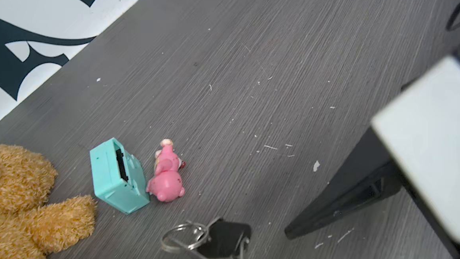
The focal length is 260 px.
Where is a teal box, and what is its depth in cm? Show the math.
Location: (117, 169)
Opposite edges: (108, 140), (127, 213)
Apparent size = √((127 − 108)² + (213 − 140)²) = 75 px
Real size ≈ 7.8 cm
Distance from the camera = focal length × real size / apparent size = 260 × 7.8 / 75 = 27.0 cm
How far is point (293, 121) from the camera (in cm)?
33.6
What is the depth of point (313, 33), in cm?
42.3
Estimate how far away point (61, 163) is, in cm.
37.2
